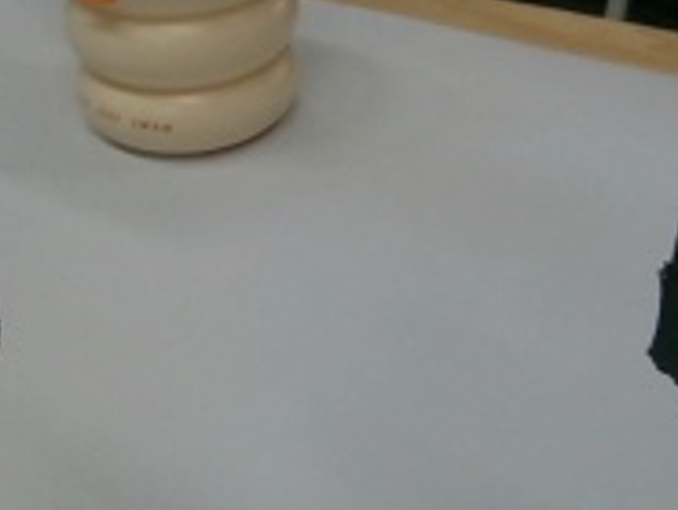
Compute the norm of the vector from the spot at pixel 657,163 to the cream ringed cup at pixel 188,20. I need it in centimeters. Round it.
About 20 cm.
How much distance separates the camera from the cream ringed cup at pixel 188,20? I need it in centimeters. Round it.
About 30 cm.
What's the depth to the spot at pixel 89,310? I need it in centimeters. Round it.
About 27 cm.
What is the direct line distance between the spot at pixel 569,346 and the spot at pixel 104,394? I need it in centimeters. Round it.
About 15 cm.
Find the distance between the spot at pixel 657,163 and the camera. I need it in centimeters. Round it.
About 35 cm.
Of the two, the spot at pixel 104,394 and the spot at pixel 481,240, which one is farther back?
The spot at pixel 481,240.
